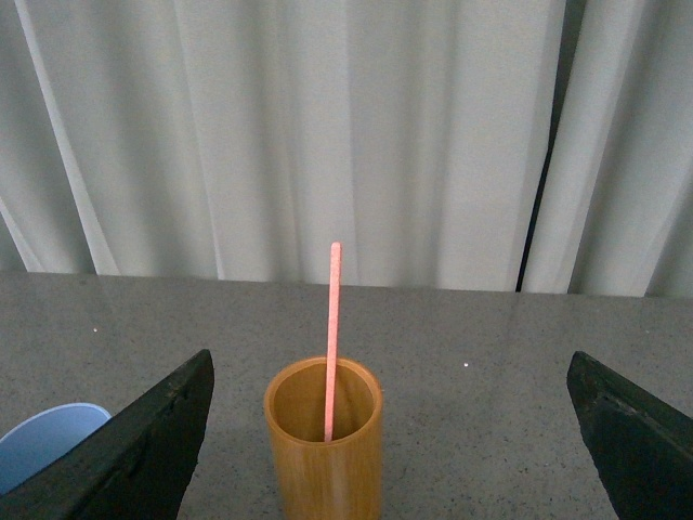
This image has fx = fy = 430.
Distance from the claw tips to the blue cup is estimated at 32 centimeters.
